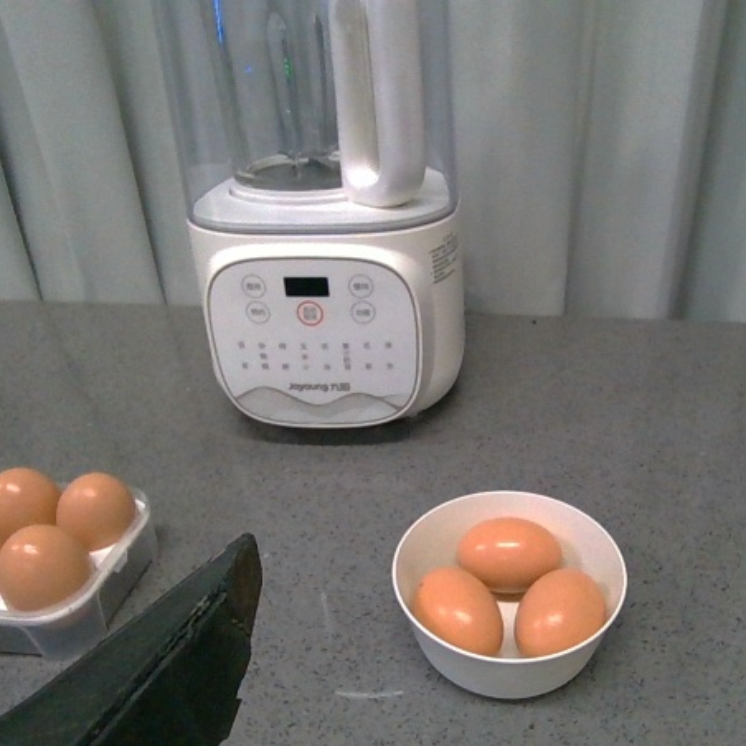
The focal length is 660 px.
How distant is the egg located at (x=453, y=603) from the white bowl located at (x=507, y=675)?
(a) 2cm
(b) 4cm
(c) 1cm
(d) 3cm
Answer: b
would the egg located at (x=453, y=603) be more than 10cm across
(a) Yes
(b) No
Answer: b
